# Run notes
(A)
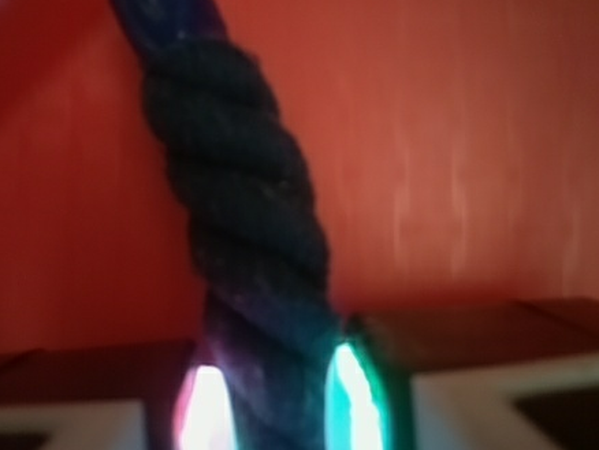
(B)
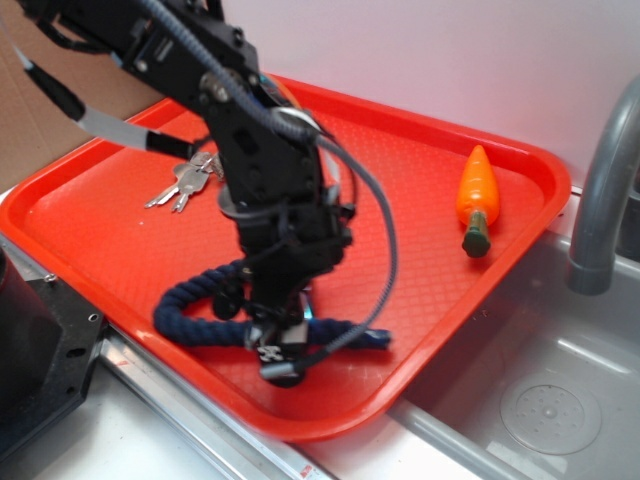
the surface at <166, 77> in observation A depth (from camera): 6.1 cm
